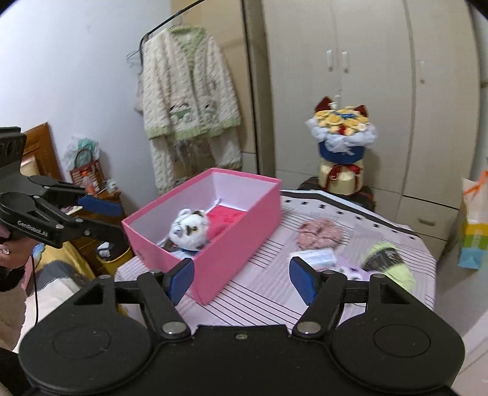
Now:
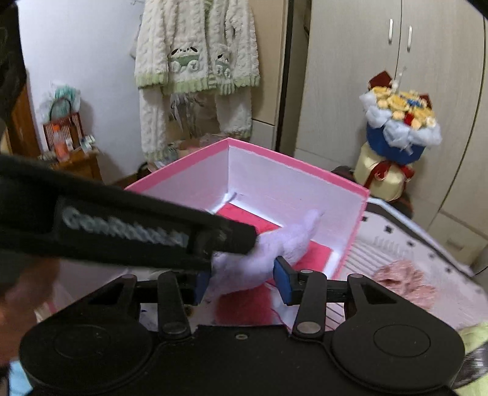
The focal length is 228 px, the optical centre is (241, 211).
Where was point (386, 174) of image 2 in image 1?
[339, 174]
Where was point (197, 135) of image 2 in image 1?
[198, 170]
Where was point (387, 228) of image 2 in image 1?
[321, 205]
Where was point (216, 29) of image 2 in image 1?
[200, 85]
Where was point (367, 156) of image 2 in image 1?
[324, 164]
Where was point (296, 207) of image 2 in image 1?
[250, 198]
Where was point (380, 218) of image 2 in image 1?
[316, 201]
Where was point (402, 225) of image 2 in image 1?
[336, 203]
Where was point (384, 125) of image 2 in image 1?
[325, 139]
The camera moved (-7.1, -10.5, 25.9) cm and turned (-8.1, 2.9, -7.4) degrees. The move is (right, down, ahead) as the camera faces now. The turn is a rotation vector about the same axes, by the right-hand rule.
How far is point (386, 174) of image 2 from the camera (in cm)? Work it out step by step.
In image 1: (339, 174)
Lens distortion: too large to triangulate
Depth ~ 60.1 cm
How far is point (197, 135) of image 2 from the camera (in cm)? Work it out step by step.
In image 1: (198, 170)
Lens distortion: small
Corrected for the turn = (198, 170) rotated by (8.1, -2.9, 7.4) degrees = (192, 129)
Shift in y = 129 - 135 = -6 px, too small to triangulate
Depth ~ 143.3 cm
